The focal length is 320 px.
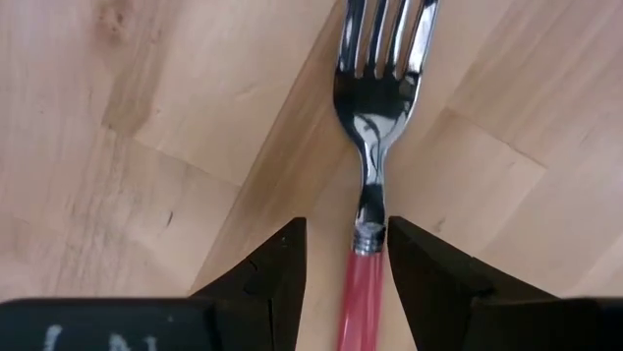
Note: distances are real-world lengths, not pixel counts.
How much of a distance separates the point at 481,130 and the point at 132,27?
11.7cm

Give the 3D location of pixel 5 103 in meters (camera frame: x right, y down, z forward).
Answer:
(-0.091, -0.021, 0.095)

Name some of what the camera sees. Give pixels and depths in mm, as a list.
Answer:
- fork (376,108): 98 mm
- pink handle (361,295): 119 mm

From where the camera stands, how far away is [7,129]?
0.319ft

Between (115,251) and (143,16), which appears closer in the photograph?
(143,16)

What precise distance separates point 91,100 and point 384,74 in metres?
0.089

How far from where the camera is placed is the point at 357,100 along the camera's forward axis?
0.098 metres

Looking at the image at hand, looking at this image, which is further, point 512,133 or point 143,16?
point 512,133

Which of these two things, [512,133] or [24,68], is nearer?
[24,68]

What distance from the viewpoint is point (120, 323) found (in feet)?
0.116

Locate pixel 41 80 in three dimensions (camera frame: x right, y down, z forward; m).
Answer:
(-0.079, -0.028, 0.094)

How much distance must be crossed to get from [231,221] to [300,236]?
3.1 cm

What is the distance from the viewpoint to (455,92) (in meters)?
0.106

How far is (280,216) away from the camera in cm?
11.5

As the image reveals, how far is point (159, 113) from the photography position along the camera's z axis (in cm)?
10.0

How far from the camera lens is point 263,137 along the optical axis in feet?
0.345

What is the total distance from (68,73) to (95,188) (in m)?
0.036

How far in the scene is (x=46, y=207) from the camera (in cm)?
10.6
